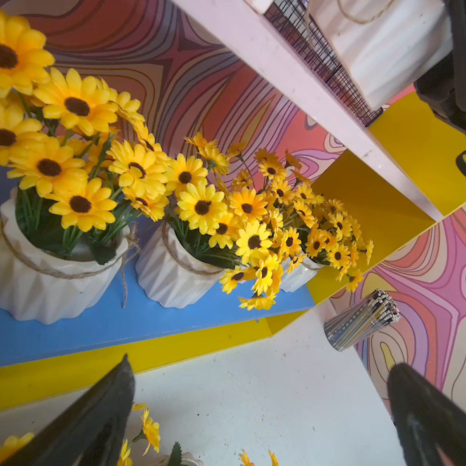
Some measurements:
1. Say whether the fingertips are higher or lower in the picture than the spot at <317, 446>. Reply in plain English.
The fingertips are higher in the picture.
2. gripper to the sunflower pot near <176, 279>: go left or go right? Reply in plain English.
For alignment with the sunflower pot near <176, 279>, the direction of travel is left.
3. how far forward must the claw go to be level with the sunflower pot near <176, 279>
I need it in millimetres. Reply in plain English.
The forward offset of the sunflower pot near <176, 279> from the gripper's fingertips along the approach axis is 158 millimetres.
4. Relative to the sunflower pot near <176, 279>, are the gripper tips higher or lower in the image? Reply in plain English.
The gripper tips are lower in the image.
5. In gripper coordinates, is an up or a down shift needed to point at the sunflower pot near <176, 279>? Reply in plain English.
In the gripper frame, the vertical direction toward the sunflower pot near <176, 279> is down.
